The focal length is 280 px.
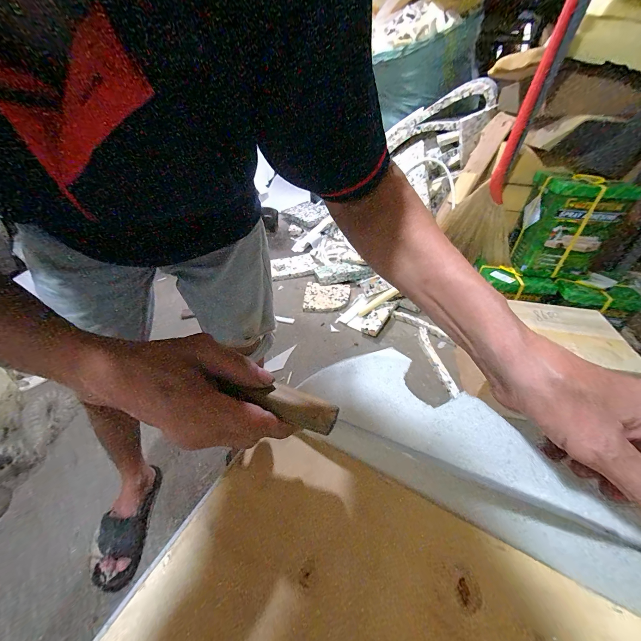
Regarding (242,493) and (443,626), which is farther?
(242,493)

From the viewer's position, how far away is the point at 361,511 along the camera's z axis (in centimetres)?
22.0

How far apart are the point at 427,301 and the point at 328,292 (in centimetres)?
138.2

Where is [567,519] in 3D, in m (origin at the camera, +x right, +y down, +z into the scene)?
(0.167, 0.134, 0.190)

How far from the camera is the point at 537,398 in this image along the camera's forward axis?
0.18 meters

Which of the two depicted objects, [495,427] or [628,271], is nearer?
[495,427]

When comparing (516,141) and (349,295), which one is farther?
(349,295)

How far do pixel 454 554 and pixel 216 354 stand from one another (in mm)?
226

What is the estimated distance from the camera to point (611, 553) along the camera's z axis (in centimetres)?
17.8

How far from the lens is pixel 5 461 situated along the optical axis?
0.81 meters

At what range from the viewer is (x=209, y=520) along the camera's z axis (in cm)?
21.5

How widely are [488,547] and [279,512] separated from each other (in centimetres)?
15.6

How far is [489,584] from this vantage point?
18.9cm

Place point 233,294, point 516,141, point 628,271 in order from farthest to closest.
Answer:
point 516,141, point 628,271, point 233,294

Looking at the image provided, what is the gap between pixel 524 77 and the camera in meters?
1.01

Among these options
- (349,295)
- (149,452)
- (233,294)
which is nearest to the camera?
(233,294)

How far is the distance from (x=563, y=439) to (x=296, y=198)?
2789 mm

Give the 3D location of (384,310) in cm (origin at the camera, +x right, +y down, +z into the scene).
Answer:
(32.4, -4.9, 141.7)

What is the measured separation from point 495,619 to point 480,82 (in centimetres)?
226.5

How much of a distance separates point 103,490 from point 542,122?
6.772 ft

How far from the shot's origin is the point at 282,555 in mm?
198

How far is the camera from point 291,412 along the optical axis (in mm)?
222

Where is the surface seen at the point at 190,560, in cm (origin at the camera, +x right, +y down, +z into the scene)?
(-9.1, 16.8, 19.6)
